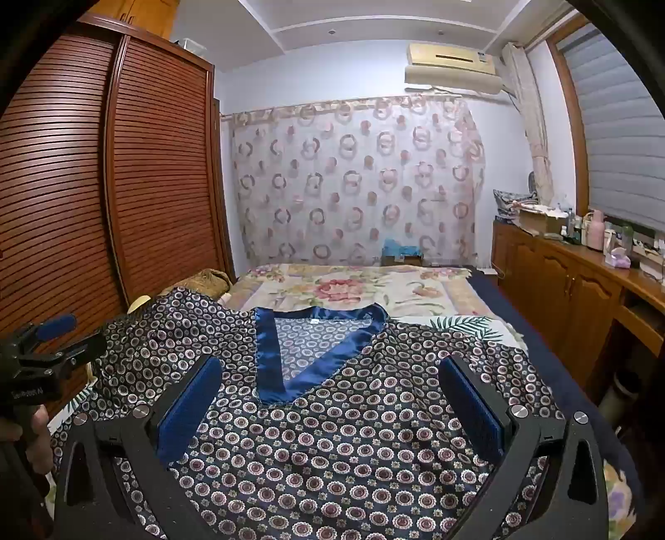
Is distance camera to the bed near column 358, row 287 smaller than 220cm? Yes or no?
yes
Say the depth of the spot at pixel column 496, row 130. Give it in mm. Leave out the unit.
1647
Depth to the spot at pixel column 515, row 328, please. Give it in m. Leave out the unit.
0.803
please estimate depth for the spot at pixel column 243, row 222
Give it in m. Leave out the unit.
2.335
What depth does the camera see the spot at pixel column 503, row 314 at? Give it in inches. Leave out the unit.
35.6
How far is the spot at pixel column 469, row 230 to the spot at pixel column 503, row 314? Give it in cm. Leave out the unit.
131.3
